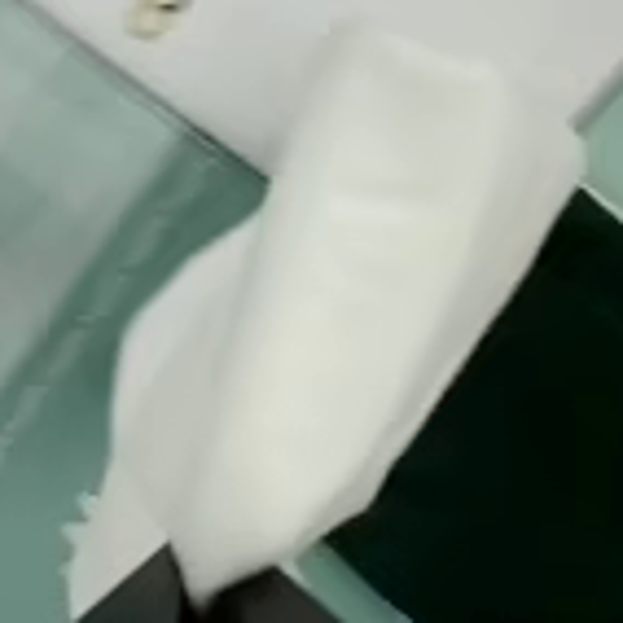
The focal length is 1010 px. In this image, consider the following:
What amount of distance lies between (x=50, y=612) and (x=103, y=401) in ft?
0.41

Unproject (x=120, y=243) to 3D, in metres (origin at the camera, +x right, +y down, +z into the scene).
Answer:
(-0.103, -0.037, 0.538)

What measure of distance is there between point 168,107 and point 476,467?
24.1 cm

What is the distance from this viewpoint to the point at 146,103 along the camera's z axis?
530mm

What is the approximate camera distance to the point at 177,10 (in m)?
0.53

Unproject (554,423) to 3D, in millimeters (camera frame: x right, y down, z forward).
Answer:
(113, 53, 486)

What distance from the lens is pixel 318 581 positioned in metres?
0.52

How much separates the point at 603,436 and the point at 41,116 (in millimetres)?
331

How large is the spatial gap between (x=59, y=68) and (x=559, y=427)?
317mm

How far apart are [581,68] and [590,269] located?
0.10 meters

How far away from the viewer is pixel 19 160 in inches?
21.47

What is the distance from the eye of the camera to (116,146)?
21.09 inches

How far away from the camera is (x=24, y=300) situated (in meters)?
0.55

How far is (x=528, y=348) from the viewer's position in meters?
0.48

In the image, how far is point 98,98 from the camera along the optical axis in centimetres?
53.6

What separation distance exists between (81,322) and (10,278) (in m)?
0.05

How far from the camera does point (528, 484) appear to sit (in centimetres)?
48.9

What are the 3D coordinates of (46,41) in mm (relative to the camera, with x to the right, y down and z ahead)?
(-143, -146, 539)
